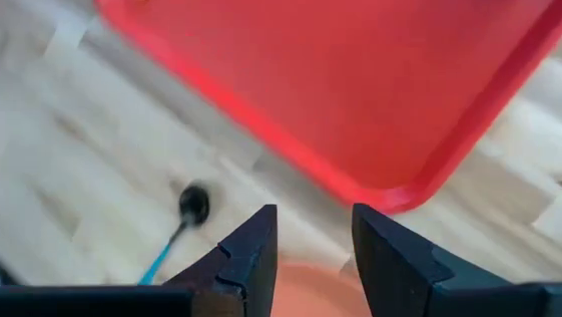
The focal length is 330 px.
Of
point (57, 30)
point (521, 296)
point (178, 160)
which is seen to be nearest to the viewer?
point (521, 296)

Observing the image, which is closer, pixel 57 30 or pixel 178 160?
pixel 178 160

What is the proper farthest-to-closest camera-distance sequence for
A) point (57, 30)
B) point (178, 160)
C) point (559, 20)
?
point (57, 30) > point (178, 160) > point (559, 20)

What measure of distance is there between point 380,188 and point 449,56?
14.6 cm

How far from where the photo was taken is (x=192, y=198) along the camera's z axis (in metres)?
0.37

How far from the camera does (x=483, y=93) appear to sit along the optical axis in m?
0.31

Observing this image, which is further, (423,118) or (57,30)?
(57,30)

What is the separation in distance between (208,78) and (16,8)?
1.001 feet

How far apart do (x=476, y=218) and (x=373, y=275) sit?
0.939ft

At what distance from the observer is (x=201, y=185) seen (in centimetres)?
38.4

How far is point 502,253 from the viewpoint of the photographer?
30.9 centimetres

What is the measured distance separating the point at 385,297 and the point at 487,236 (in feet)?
0.97

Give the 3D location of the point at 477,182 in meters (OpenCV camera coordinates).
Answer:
(0.193, 0.023, 0.313)

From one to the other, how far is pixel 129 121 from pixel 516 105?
16.75 inches

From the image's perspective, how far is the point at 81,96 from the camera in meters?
0.42

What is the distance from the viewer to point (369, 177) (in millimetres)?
337

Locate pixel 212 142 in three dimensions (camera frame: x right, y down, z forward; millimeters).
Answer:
(-79, -18, 380)

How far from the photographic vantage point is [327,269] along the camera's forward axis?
327 mm

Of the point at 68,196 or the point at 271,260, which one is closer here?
the point at 271,260

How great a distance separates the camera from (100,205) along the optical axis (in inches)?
16.52

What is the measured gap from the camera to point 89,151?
42.2 centimetres

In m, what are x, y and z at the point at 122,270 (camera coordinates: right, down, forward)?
(-0.201, 0.142, 0.413)

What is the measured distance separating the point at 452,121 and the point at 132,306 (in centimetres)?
34.1
